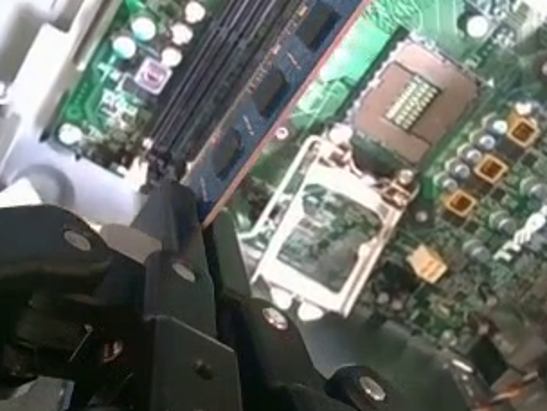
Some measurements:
the ram @ column 317, row 42 distance from lens ... 15cm
the motherboard @ column 520, row 123 camera depth ... 30cm
the spot at column 535, row 210 distance to camera ... 33cm
estimated 3D distance, the motherboard @ column 520, row 123 to the ram @ column 317, row 42 ... 18cm
camera range to the spot at column 26, row 143 ... 29cm
depth diff the spot at column 344, row 13 - the spot at column 132, row 289 ... 3cm
